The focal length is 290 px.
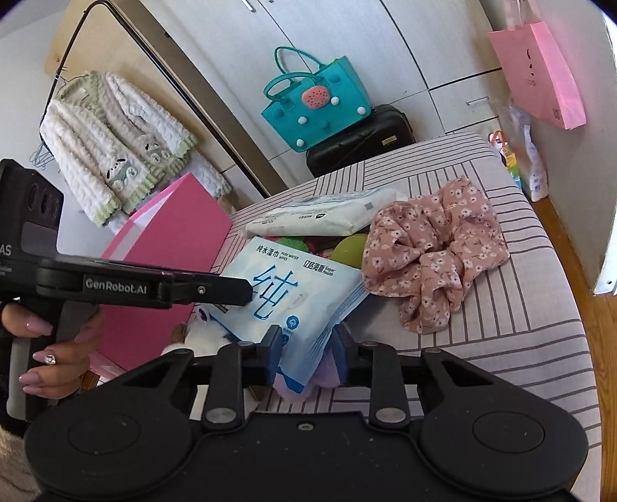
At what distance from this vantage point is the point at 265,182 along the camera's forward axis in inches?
48.42

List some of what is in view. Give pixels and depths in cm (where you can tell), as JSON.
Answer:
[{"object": "plush toy", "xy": [204, 332], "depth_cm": 18.9}, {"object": "pink box", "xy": [175, 230], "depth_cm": 34.2}, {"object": "floral scrunchie", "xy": [432, 250]}]

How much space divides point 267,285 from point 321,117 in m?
0.739

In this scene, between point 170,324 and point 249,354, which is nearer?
point 249,354

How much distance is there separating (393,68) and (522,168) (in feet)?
1.925

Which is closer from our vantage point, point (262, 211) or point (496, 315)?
point (496, 315)

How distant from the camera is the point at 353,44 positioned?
71.5 centimetres

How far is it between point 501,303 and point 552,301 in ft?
0.118

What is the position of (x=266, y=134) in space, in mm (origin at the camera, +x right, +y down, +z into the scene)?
(-150, -512, 1009)

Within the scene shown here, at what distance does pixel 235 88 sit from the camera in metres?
0.878

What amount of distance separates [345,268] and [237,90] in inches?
39.09

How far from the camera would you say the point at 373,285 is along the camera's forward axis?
0.548 ft

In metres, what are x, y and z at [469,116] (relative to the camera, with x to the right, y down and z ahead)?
(0.594, -0.553, 0.815)

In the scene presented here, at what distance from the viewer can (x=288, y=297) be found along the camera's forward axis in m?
0.184

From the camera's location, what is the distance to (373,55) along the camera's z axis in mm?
733

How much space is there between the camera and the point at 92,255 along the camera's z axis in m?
1.245

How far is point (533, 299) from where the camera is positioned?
0.439 feet

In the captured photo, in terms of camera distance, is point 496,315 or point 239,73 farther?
point 239,73
